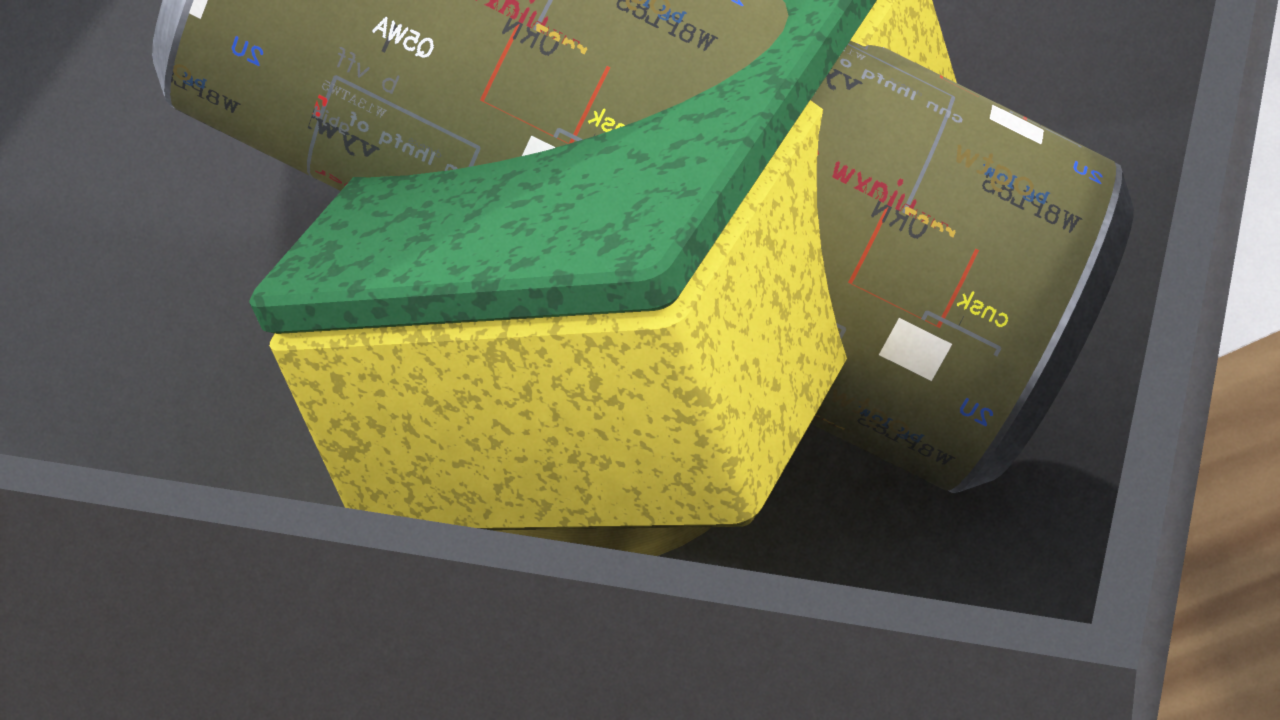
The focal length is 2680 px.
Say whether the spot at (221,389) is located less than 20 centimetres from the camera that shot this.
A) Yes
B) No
B)

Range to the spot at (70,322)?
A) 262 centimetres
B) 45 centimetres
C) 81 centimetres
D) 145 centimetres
B)

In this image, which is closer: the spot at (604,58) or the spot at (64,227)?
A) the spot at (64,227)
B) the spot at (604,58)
B)

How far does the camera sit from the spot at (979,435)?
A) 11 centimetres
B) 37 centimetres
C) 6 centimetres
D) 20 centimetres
B)

